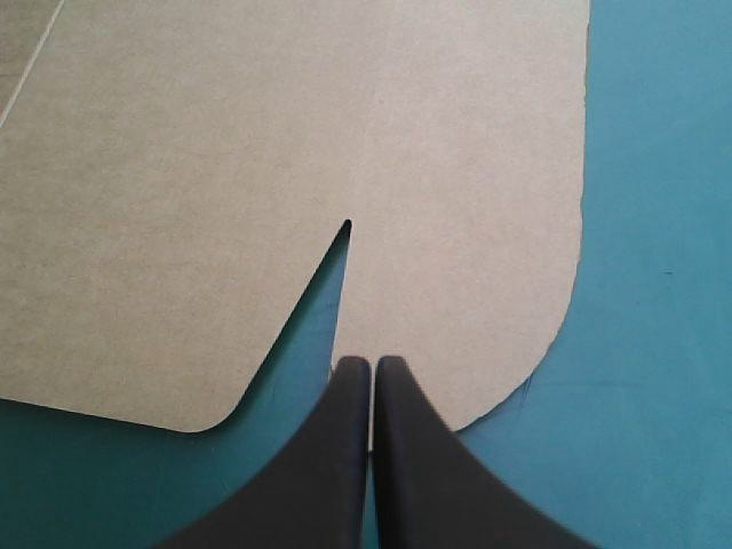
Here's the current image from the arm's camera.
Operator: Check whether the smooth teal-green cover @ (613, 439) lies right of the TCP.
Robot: yes
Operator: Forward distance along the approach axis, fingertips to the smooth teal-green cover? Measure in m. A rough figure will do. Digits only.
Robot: 0.07
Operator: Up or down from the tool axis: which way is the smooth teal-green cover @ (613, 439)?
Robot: down
